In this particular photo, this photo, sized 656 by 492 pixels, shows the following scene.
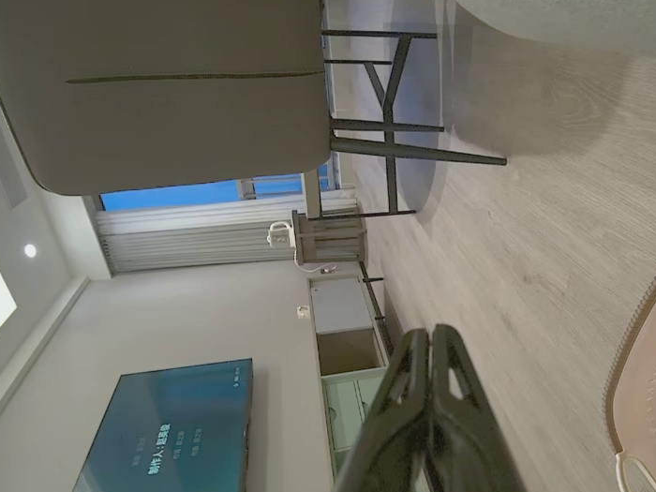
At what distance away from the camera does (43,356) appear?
128.54 inches

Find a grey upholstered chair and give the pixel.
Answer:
[146,60]

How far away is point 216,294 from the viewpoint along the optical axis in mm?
3662

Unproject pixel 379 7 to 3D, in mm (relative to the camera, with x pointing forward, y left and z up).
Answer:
(2104, -233, 1074)

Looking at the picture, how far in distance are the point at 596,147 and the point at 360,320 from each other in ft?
6.560

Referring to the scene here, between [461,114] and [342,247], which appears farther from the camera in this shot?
[342,247]

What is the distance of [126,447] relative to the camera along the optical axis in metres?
2.344

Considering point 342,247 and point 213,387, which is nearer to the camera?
point 213,387

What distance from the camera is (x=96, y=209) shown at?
13.140 ft

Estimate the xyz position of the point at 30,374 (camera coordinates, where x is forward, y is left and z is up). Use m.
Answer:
(3.126, 1.763, -0.779)

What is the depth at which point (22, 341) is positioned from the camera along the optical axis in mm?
3473

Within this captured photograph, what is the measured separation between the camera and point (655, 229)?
56.2 centimetres

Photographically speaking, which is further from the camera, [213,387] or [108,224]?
[108,224]

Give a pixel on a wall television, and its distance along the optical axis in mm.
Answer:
(156, 464), 2225 mm

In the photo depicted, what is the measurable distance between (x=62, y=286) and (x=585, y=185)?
13.544 feet

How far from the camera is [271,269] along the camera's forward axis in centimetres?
390.1

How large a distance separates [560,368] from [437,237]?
875mm

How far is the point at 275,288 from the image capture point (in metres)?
3.620

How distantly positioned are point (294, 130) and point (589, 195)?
0.592 metres
